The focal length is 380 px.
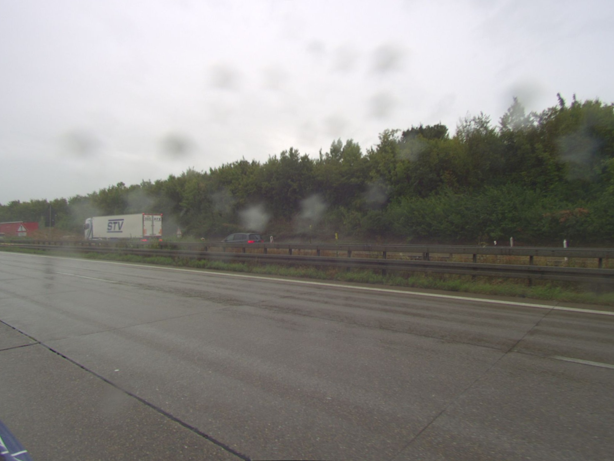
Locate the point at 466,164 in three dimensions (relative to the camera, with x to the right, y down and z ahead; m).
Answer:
(15.40, -6.21, 37.91)

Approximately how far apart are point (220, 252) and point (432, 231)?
23.5 m

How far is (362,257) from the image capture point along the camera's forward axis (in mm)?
13336

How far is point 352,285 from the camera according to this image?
11.6 metres

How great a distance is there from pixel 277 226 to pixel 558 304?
45090 mm

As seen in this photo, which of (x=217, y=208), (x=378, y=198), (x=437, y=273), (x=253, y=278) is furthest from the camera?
(x=217, y=208)

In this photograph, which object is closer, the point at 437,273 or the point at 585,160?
the point at 437,273

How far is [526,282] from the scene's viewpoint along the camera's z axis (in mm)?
10137

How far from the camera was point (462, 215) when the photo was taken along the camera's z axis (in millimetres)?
34490

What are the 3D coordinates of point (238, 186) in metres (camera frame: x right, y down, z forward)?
(-10.57, -6.45, 58.10)

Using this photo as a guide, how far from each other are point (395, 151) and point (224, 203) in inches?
1127

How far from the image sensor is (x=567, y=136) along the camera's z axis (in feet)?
109

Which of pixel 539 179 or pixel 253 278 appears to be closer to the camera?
pixel 253 278

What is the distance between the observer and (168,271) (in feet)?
51.9

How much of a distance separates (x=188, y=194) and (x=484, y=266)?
191 ft

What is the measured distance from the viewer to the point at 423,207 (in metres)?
35.9

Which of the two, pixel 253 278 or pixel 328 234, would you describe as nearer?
pixel 253 278

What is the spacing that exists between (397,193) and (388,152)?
16.4ft

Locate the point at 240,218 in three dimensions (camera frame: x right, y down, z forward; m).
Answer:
(-9.67, -1.76, 55.13)

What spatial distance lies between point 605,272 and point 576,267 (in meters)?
0.51

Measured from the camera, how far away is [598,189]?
29622mm

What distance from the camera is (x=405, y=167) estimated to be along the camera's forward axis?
4006cm

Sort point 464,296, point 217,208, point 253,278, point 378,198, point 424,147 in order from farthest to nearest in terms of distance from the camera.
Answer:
point 217,208
point 378,198
point 424,147
point 253,278
point 464,296
